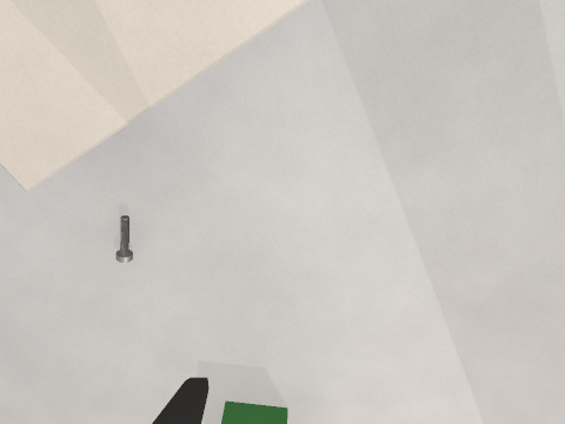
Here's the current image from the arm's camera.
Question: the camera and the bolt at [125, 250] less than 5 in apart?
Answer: nope

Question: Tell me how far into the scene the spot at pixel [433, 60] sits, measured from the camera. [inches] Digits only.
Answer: 6.5

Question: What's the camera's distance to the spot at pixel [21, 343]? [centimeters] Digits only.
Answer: 22.0

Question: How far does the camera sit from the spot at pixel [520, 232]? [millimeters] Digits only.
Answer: 188

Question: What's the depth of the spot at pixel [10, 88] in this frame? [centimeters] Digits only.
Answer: 14.8

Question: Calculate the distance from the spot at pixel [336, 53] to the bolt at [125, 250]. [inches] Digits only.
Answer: 3.9

